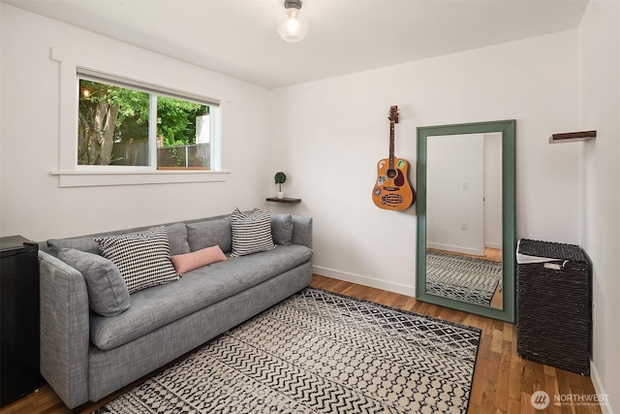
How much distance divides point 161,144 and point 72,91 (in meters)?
0.85

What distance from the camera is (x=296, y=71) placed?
3473mm

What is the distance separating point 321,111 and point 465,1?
6.36 feet

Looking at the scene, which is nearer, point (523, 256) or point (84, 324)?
point (84, 324)

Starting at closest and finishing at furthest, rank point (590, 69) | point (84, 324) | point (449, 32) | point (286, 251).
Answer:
point (84, 324) < point (590, 69) < point (449, 32) < point (286, 251)

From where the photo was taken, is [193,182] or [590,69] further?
[193,182]

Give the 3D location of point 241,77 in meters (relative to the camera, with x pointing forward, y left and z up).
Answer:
(3.71, 0.78, 1.49)

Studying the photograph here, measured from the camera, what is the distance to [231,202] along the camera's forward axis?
12.5 ft

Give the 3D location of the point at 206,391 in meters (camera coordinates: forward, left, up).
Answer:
(1.87, 0.60, -1.06)

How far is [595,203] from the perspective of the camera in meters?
2.03

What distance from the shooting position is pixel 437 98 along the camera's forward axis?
9.98 feet

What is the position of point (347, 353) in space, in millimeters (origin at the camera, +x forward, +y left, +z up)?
(2264, -261, -1023)

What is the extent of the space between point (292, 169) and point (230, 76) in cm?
129

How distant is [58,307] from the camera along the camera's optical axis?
1709mm

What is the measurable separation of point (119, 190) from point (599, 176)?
3431 mm

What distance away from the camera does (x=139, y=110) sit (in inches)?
118

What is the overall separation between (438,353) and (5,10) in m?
3.71

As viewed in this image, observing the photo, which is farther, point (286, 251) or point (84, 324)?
point (286, 251)

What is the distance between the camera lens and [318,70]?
343 centimetres

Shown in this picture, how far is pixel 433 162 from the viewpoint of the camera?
3080 mm

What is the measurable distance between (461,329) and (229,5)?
2.94 metres

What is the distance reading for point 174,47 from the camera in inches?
111

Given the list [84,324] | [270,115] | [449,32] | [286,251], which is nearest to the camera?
[84,324]
